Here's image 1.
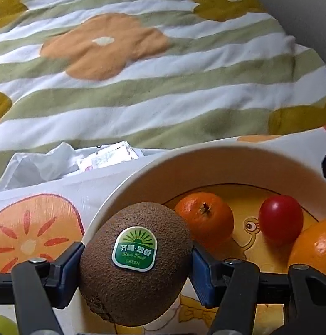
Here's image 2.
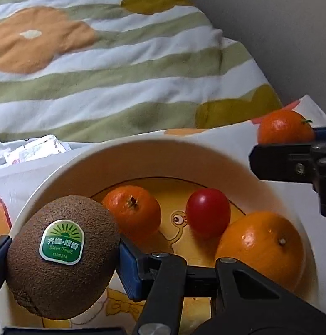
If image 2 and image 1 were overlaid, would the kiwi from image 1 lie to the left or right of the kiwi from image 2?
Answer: right
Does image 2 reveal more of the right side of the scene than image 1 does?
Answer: yes
